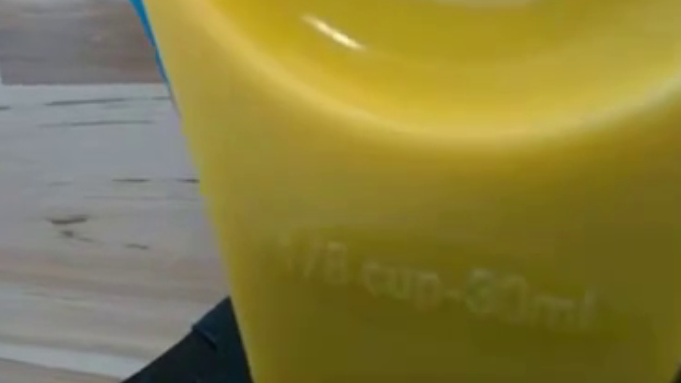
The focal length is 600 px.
(1) i need the depth for the yellow top handle at (439, 300)
Solution: Roughly 0.052 m
(2) does the spot at pixel (32, 287) exceed 0.13 m in distance from the camera
Solution: Yep
(3) Distance between the yellow top handle at (439, 300) and the spot at pixel (134, 167) please
Solution: Roughly 0.113 m
(4) Need to know the nearer one: the spot at pixel (378, 47) or the spot at pixel (130, 137).
Solution: The spot at pixel (378, 47)
(5) How far apart are the spot at pixel (378, 47) and the spot at pixel (95, 243) in real space, point to point?
Solution: Roughly 0.133 m
